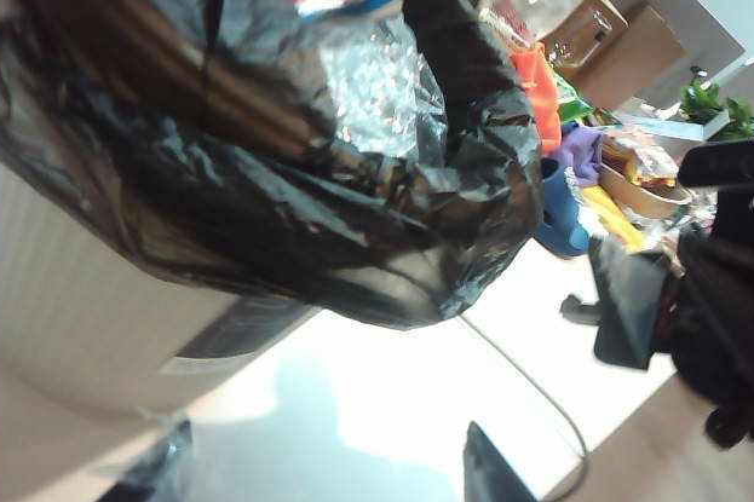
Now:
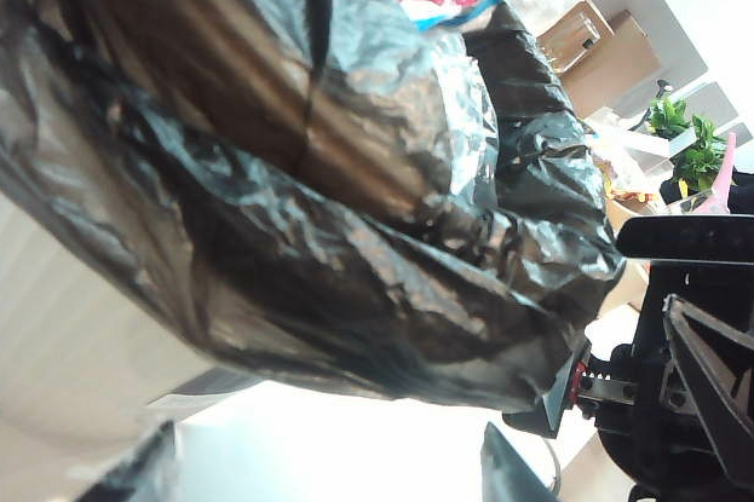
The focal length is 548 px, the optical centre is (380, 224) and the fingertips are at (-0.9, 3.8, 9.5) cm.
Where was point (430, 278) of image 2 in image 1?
[314, 199]
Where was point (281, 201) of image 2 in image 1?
[186, 144]
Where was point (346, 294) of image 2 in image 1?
[241, 211]
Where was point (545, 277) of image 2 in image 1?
[429, 203]
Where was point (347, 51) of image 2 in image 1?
[236, 33]
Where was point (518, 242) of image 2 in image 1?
[409, 179]
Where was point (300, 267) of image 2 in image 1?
[204, 193]
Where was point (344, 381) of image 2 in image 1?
[259, 287]
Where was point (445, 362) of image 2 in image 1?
[337, 267]
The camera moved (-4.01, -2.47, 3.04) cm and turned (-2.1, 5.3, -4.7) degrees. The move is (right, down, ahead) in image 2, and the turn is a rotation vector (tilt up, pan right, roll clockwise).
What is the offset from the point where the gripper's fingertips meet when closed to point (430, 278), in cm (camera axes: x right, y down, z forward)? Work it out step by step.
In image 1: (314, 199)
Lens distortion: small
Without the rotation = (314, 199) rotated by (2.1, -5.3, 4.7) degrees = (265, 171)
Disparity in x = 265 − 430 = -165 px
Pixels from centre = 265 − 380 = -115 px
Depth = (focal length × move right − pixels from centre × move ahead) ÷ disparity = (548 × (-4.01) − (-115) × 3.04) ÷ (-165) = (-2197.48 − (-349.6)) ÷ (-165) = -1847.88 ÷ (-165) = 11.2 cm
Right of the camera = (x − centre x) × depth ÷ focal length = (430 − 380) × 11.2 ÷ 548 = 1.0 cm
Down from the camera = (y − centre y) × depth ÷ focal length = (278 − 224) × 11.2 ÷ 548 = 1.1 cm
Offset = (right, down, depth) − fingertips = (1.0, 1.1, 11.2) − (-0.9, 3.8, 9.5) = (1.9, -2.7, 1.7) cm
Between the fingers? no
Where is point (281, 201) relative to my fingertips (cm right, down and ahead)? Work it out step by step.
In image 1: (186, 144)
Lens distortion: small
Without the rotation = (186, 144) rotated by (2.1, -5.3, 4.7) degrees = (134, 101)
Disparity in x = 134 − 281 = -147 px
Pixels from centre = 134 − 380 = -246 px
Depth = (focal length × move right − pixels from centre × move ahead) ÷ disparity = (548 × (-4.01) − (-246) × 3.04) ÷ (-147) = (-2197.48 − (-747.84)) ÷ (-147) = -1449.64 ÷ (-147) = 9.9 cm
Right of the camera = (x − centre x) × depth ÷ focal length = (281 − 380) × 9.9 ÷ 548 = -1.8 cm
Down from the camera = (y − centre y) × depth ÷ focal length = (201 − 224) × 9.9 ÷ 548 = -0.4 cm
Offset = (right, down, depth) − fingertips = (-1.8, -0.4, 9.9) − (-0.9, 3.8, 9.5) = (-0.9, -4.2, 0.4) cm
Between the fingers? no
